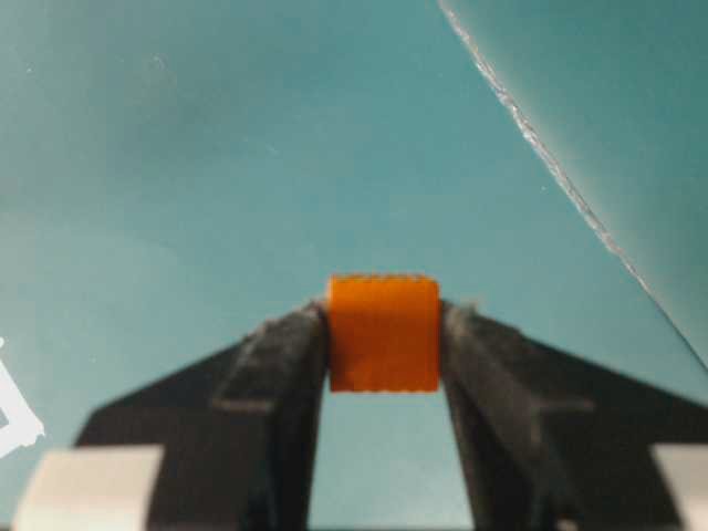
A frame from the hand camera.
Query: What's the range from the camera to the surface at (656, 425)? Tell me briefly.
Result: The surface at (656, 425) has a depth from the camera of 0.083 meters.
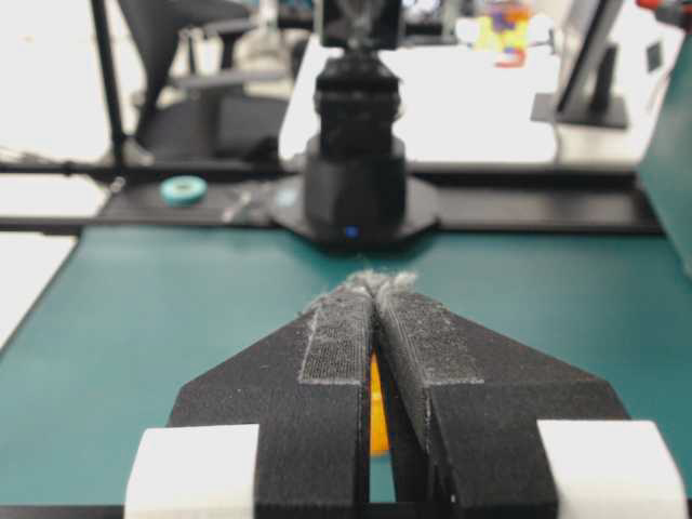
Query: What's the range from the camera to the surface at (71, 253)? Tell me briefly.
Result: The surface at (71, 253) has a depth from the camera of 0.742 meters.
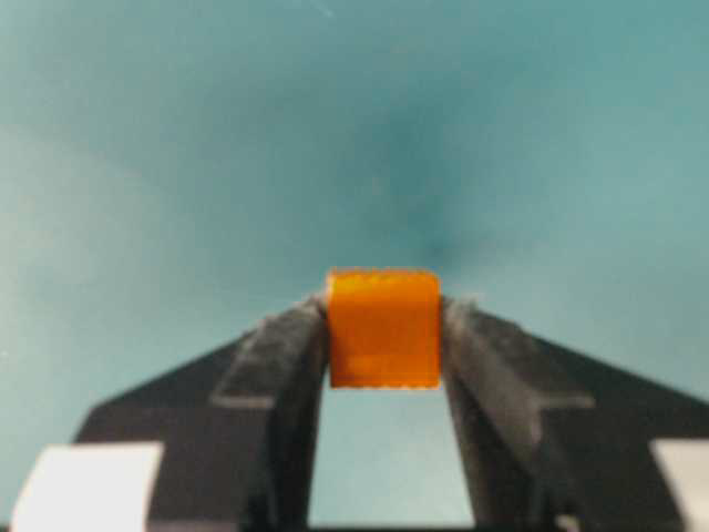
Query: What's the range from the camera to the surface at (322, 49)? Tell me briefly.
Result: The surface at (322, 49) has a depth from the camera of 0.204 meters.
